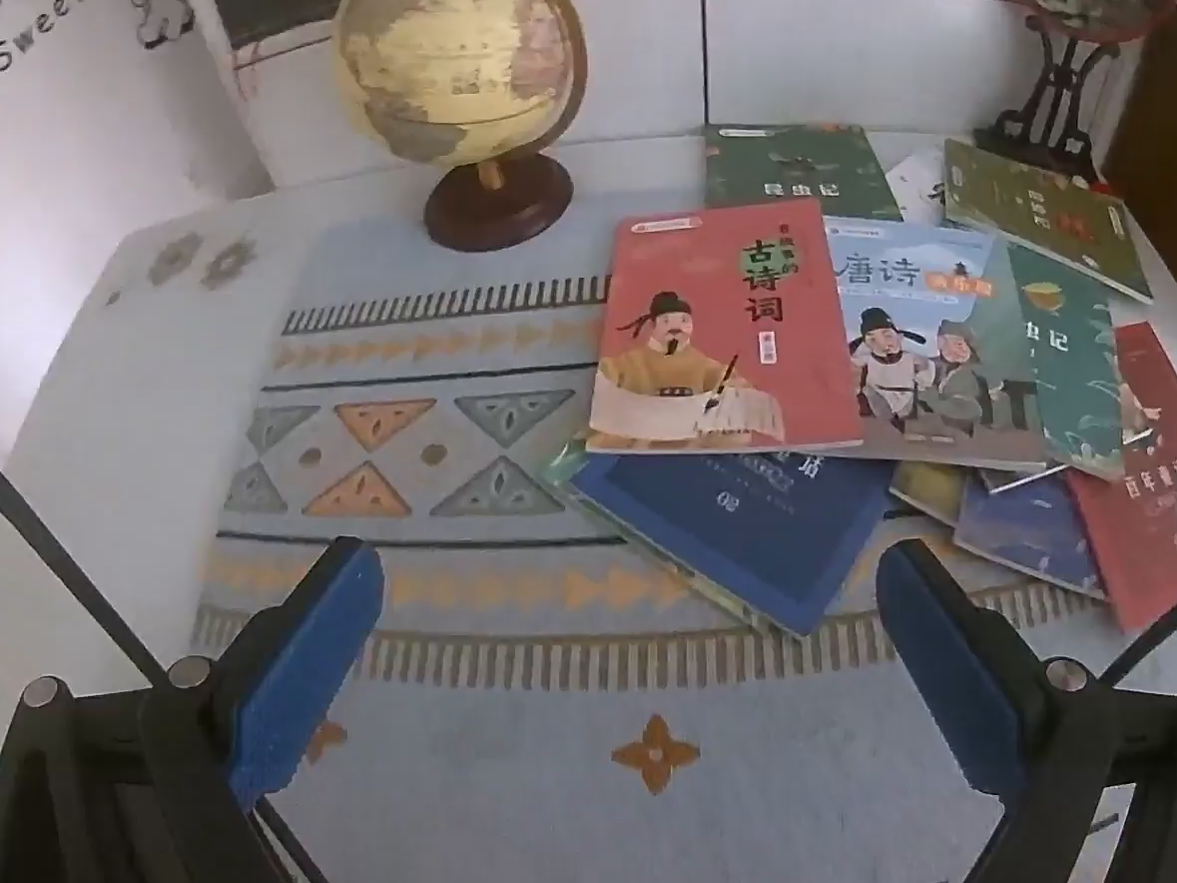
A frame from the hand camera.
Query: If the dark blue book located at (1032,529) slid sideways at a constant speed, which way, right or left, would get it out of the photo sooner? Return JSON.
Result: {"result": "right"}
Query: Going to the dark blue book located at (1032,529) after the dark-blue book located at (767,533), would the gripper head right or left? Return JSON.
Result: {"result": "right"}
Query: Suppose another picture is butted against this photo's right edge. Is the dark-blue book located at (767,533) nearer that shared border than the opposite edge? Return JSON.
Result: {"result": "yes"}
